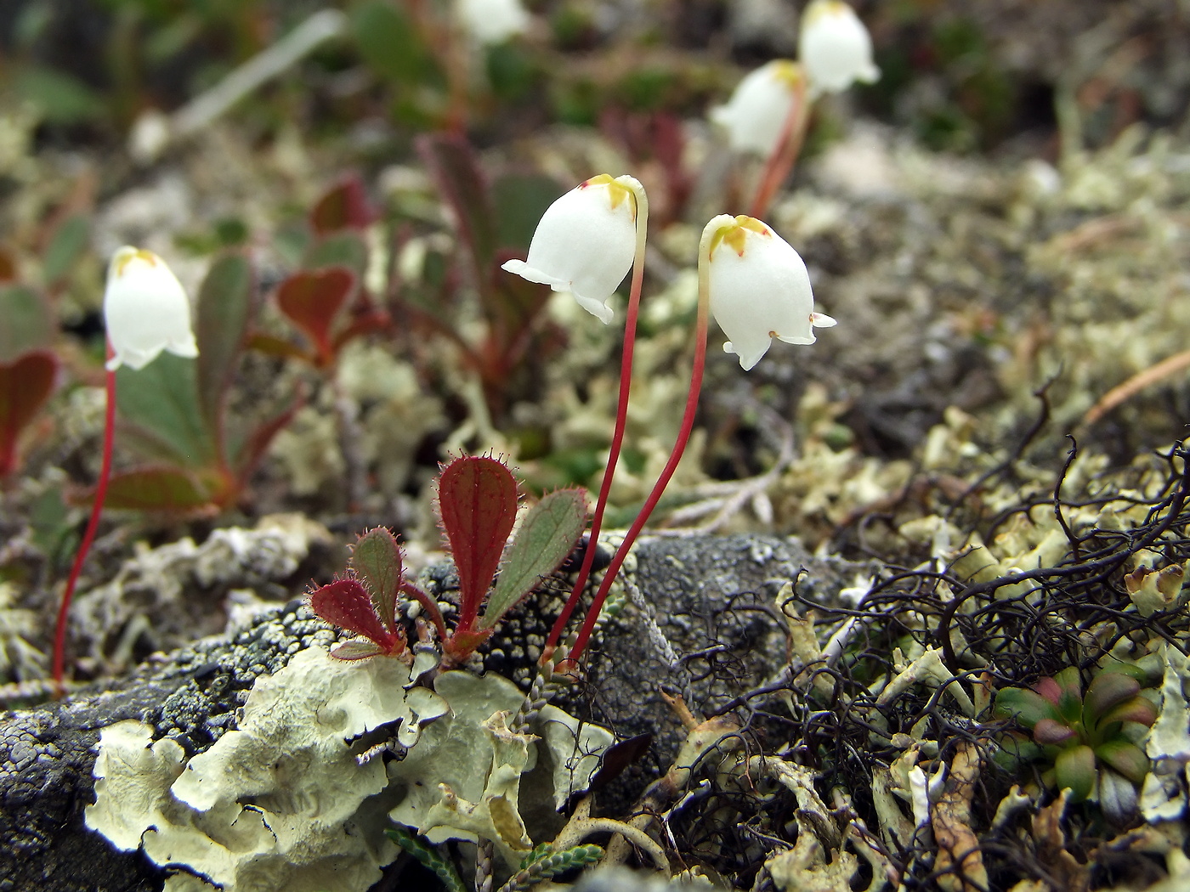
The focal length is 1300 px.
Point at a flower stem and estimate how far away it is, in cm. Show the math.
Position in the image: (620, 415)
Opposite edges: (545, 657), (642, 187)
Size in pixels = sqrt((642 - 545)**2 + (657 - 187)**2) = 480 px
Real size ~ 3.0 cm
Distance from the camera = focal length * real size / size in pixels = 1300 * 3.0 / 480 = 8.1 cm
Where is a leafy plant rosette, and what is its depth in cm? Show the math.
Position in the image: (472, 556)
Opposite edges: (333, 651), (580, 491)
Size in pixels = sqrt((580 - 333)**2 + (651 - 491)**2) = 294 px
Real size ~ 1.9 cm
Distance from the camera = focal length * real size / size in pixels = 1300 * 1.9 / 294 = 8.4 cm
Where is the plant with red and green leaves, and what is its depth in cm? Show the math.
Position in the image: (478, 270)
Opposite edges: (461, 137), (518, 431)
Size in pixels = sqrt((518 - 461)**2 + (431 - 137)**2) = 299 px
Real size ~ 2.8 cm
Distance from the camera = focal length * real size / size in pixels = 1300 * 2.8 / 299 = 12.2 cm
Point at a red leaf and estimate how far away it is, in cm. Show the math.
Position in the image: (476, 525)
Opposite edges: (469, 629), (478, 455)
Size in pixels = sqrt((478 - 469)**2 + (629 - 455)**2) = 174 px
Real size ~ 1.1 cm
Distance from the camera = focal length * real size / size in pixels = 1300 * 1.1 / 174 = 8.2 cm
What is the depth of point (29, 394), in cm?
11.1
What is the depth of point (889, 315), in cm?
13.9
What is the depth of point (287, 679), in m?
0.084
